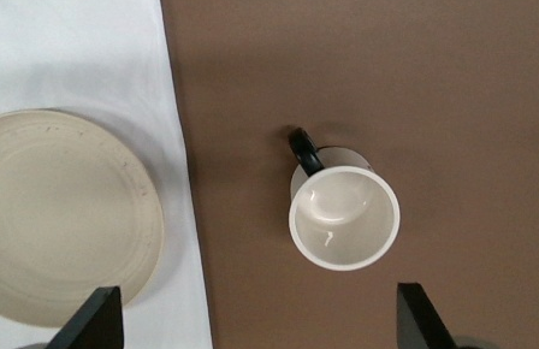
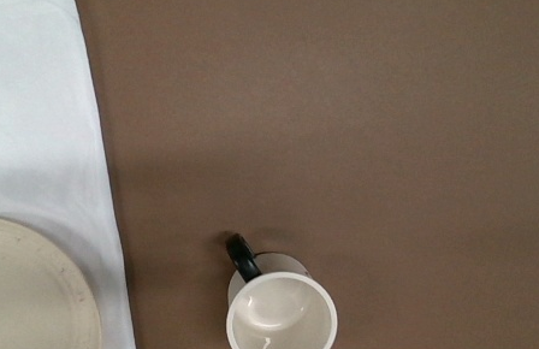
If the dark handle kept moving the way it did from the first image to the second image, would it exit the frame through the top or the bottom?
the bottom

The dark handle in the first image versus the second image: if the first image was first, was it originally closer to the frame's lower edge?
no

